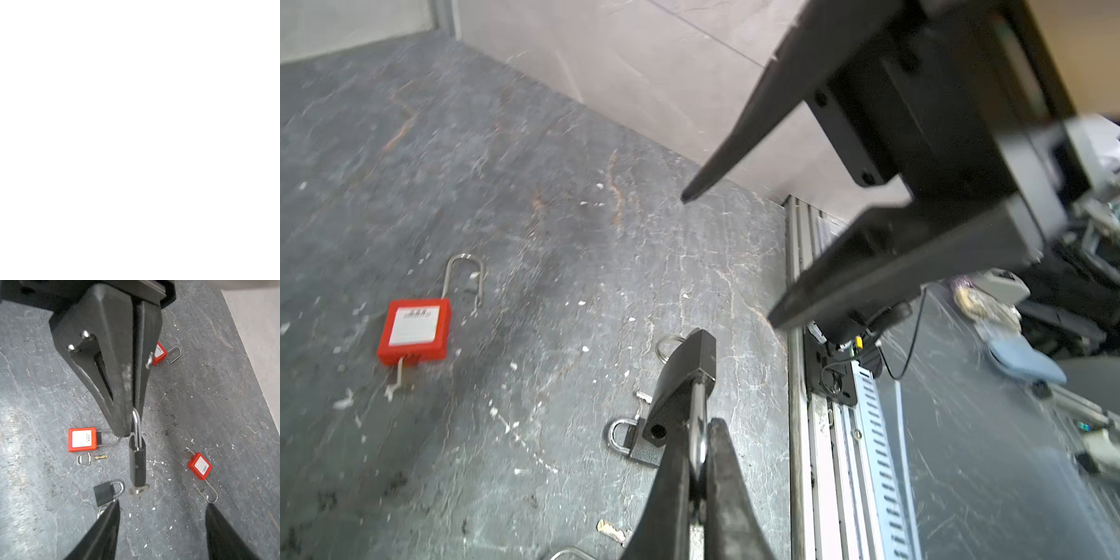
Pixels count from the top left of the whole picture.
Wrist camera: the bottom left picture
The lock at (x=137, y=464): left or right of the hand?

left

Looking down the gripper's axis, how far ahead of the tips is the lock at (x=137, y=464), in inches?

1.1

